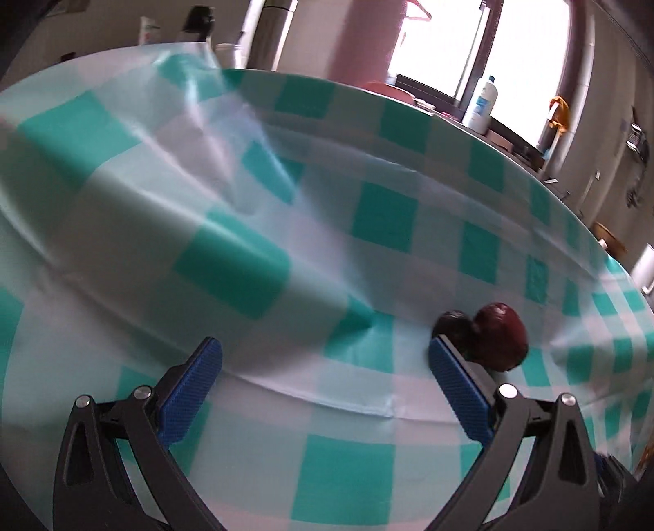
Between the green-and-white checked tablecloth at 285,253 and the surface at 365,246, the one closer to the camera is the green-and-white checked tablecloth at 285,253.
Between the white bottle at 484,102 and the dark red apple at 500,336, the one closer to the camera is the dark red apple.
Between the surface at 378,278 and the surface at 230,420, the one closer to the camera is the surface at 230,420.
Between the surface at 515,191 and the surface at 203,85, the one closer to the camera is the surface at 203,85.
